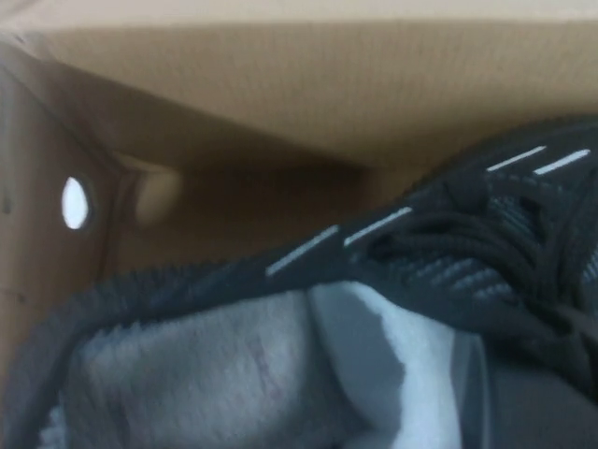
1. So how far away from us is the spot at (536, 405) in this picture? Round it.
7 cm
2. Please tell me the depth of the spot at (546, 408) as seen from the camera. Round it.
7 cm
